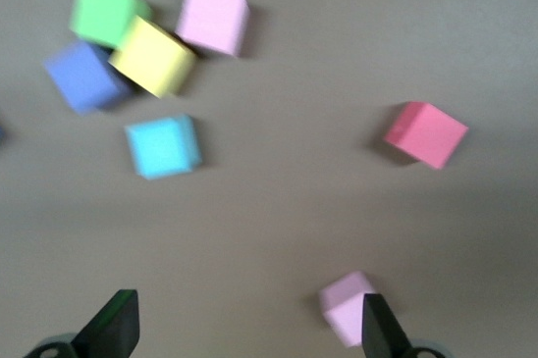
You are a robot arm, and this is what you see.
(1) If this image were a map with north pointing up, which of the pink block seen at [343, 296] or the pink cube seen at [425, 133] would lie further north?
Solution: the pink cube
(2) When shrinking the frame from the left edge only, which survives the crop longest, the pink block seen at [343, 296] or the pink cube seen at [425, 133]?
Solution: the pink cube
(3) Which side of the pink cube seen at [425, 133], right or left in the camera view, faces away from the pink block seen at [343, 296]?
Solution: right
